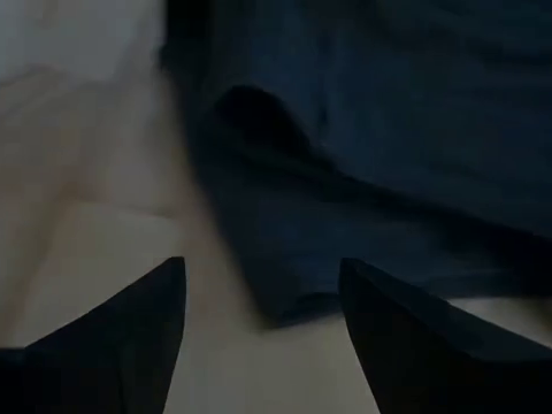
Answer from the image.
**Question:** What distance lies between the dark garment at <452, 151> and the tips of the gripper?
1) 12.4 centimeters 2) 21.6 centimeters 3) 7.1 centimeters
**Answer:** 1)

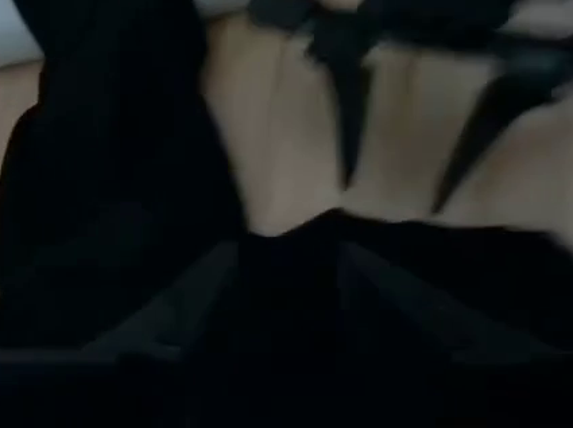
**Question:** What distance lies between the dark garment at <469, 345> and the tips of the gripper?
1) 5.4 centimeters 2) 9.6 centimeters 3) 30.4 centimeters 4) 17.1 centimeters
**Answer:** 1)

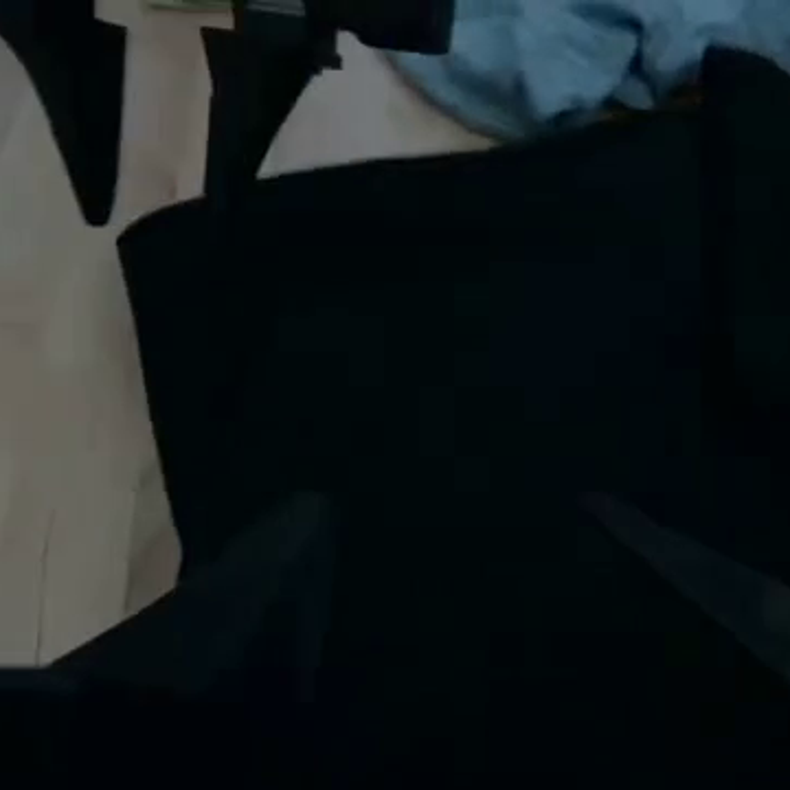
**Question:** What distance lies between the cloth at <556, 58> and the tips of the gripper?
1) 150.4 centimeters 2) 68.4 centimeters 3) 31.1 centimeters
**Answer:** 3)

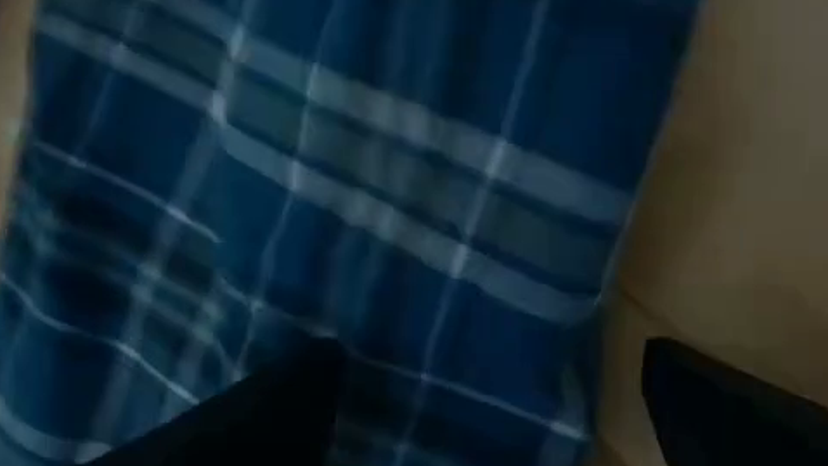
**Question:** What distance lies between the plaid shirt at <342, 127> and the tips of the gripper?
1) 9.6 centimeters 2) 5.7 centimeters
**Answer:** 2)

